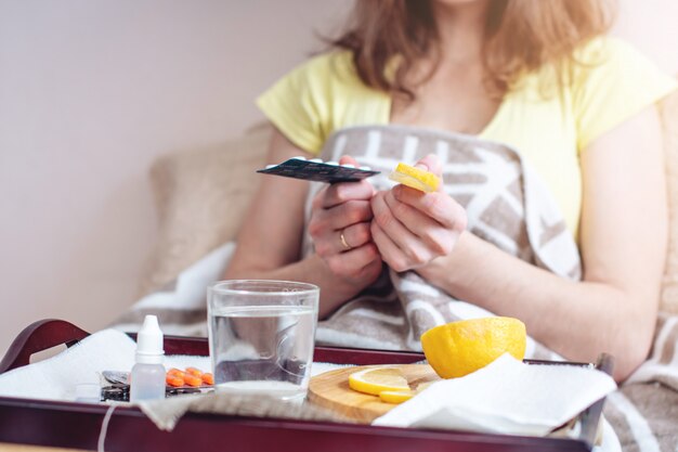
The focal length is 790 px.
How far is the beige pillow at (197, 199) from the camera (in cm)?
145.4
